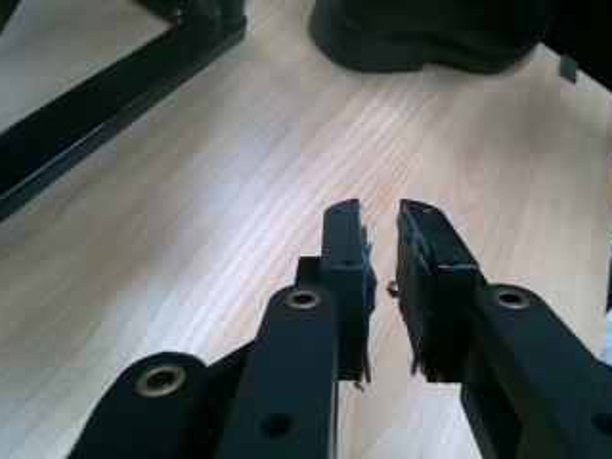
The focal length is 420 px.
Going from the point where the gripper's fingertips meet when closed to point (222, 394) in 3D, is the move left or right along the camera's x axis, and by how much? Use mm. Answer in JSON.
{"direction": "left", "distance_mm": 32}

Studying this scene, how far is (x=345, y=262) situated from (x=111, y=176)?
0.180m

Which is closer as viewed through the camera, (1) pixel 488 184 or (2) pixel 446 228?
(2) pixel 446 228

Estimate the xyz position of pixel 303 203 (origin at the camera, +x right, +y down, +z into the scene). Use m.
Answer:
(-0.001, -0.015, 0.249)

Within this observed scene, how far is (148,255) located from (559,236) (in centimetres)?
28.7

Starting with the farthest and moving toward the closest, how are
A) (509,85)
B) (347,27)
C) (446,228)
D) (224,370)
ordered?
(509,85)
(347,27)
(446,228)
(224,370)

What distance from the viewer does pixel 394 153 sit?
11.49 inches

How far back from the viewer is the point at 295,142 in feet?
0.887

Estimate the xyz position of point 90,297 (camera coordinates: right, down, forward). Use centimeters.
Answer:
(-9.5, 3.0, 19.2)

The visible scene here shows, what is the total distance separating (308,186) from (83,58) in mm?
153

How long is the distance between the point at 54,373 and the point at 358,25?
0.279 metres

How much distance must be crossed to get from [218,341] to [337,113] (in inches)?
7.01

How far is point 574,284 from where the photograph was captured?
283mm

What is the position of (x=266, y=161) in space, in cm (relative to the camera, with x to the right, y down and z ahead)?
(-2.3, -4.1, 25.6)

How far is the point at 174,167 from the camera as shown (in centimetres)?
23.6

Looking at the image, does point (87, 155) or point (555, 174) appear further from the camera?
point (555, 174)

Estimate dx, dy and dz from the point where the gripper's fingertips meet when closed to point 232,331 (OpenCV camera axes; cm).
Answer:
(-5.3, 4.7, 9.1)

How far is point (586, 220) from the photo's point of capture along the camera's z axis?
320 mm

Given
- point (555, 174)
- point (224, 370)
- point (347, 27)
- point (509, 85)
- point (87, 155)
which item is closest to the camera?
point (224, 370)

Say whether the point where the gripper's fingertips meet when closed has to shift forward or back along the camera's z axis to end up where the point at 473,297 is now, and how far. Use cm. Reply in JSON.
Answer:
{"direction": "back", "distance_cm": 3.4}

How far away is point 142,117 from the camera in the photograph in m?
0.247

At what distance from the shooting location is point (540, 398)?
5.1 centimetres

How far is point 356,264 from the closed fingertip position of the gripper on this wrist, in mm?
30

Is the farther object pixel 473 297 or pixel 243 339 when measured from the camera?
pixel 243 339

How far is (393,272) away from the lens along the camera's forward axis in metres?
0.243

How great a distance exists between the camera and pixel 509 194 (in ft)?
1.011

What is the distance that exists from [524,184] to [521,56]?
0.505 feet
